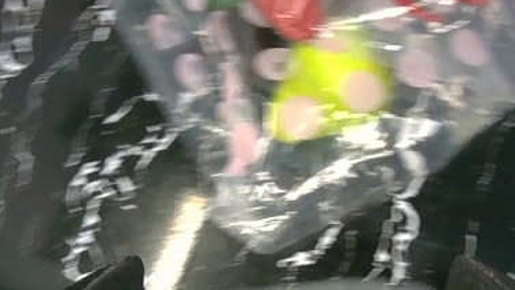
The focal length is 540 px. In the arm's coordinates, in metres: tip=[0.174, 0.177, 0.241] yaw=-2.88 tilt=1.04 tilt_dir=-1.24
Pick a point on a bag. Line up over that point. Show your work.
Bag: pixel (330, 22)
Spot straight below the gripper: (339, 282)
Gap right in the picture ≈ 0.001 m
Gap up in the picture ≈ 0.155 m
Picture right, in the arm's axes = (cos(yaw), sin(yaw)) = (cos(-2.88), sin(-2.88)) = (-0.966, -0.259)
Picture up, in the arm's axes = (-sin(yaw), cos(yaw)) = (0.259, -0.966)
Move = gap right × picture right + gap up × picture up = 0.001 × (-0.966, -0.259) + 0.155 × (0.259, -0.966) = (0.039, -0.150) m
New position = tip + move = (0.174, 0.177) + (0.039, -0.150) = (0.213, 0.027) m
Distance to move = √(0.039² + (-0.150)²) = 0.155 m
Lined up to begin with (within 0.02 m)? 0.155 ≥ 0.02, so no
